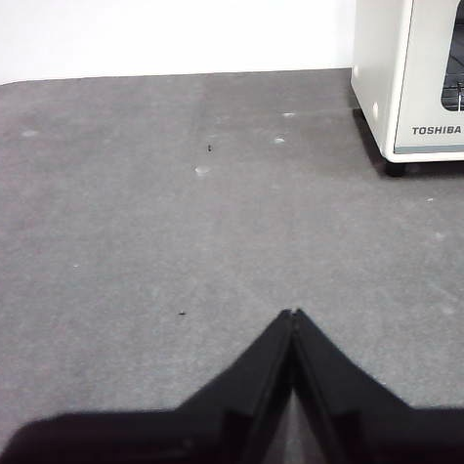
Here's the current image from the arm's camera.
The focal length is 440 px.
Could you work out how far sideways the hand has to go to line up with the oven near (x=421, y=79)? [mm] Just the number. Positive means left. -100
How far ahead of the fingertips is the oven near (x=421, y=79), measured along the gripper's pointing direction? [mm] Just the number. 262
